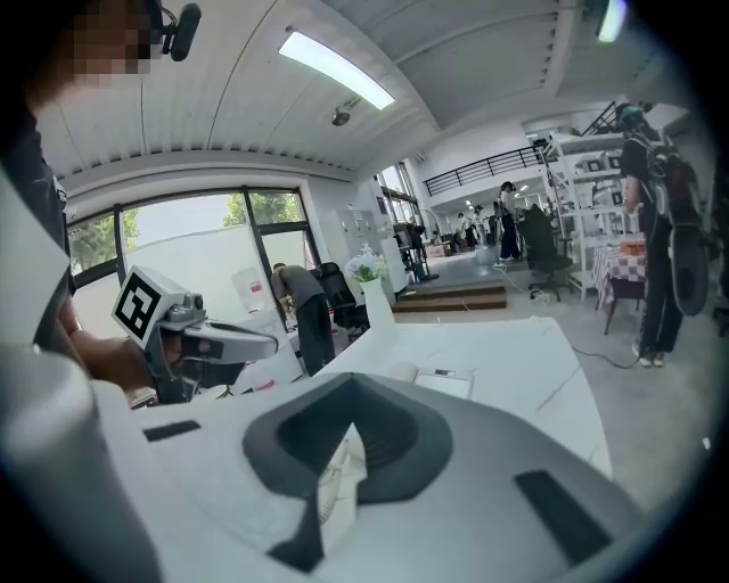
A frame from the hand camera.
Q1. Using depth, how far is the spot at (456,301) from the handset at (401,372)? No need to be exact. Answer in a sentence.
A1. It's about 8 feet.

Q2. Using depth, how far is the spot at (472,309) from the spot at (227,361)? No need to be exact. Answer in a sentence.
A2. It's about 9 feet.

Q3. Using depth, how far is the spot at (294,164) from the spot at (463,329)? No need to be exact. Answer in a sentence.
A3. It's about 10 feet.

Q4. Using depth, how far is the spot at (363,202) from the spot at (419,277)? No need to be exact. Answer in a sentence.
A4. It's about 7 feet.

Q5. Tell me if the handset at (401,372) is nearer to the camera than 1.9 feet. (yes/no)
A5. Yes

